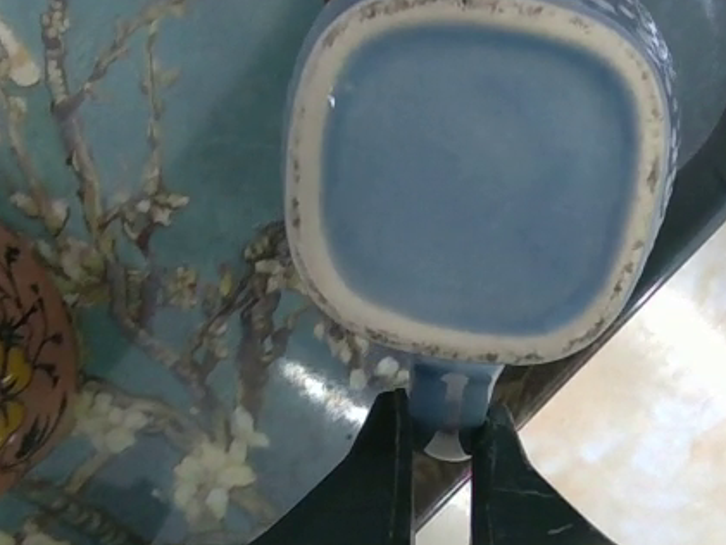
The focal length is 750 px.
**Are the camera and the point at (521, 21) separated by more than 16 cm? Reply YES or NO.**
NO

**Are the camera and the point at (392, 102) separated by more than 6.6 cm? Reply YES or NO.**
YES

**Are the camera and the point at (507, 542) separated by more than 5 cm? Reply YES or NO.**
YES

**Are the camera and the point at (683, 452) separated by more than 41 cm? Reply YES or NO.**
NO

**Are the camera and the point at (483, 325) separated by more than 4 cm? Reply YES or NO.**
YES

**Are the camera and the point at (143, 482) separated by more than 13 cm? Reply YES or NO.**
YES

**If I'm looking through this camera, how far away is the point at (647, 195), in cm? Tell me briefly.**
Looks like 8.5 cm.

